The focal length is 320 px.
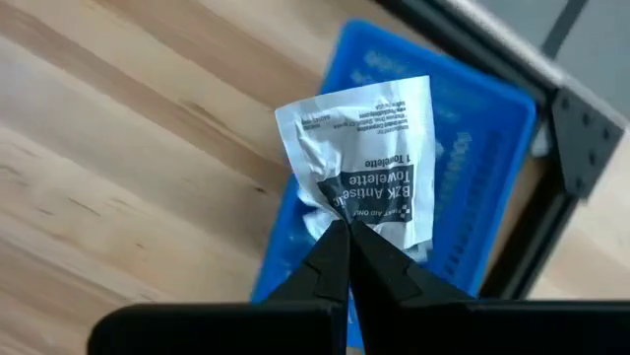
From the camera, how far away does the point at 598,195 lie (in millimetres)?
231

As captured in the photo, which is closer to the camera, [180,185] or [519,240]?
[180,185]

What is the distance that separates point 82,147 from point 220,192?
0.08 m

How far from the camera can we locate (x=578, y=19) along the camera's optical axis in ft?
0.75

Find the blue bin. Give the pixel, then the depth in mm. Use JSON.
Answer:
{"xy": [472, 198], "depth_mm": 171}

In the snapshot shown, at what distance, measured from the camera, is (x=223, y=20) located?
0.640 feet

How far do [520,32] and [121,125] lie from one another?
266 mm

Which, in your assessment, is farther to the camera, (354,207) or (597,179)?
(597,179)

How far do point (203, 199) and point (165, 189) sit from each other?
0.02 meters

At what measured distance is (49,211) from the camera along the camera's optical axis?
186 millimetres

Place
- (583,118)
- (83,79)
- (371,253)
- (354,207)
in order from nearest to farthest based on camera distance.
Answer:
(371,253), (354,207), (83,79), (583,118)

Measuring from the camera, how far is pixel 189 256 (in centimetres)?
20.2

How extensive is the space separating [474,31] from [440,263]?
148 millimetres

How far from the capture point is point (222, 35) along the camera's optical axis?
0.643 ft

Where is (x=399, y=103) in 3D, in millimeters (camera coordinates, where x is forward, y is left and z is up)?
(94, -23, 22)

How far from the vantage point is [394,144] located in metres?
0.10

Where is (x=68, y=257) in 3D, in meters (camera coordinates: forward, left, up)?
(0.189, 0.152, -0.048)

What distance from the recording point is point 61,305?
0.624 ft
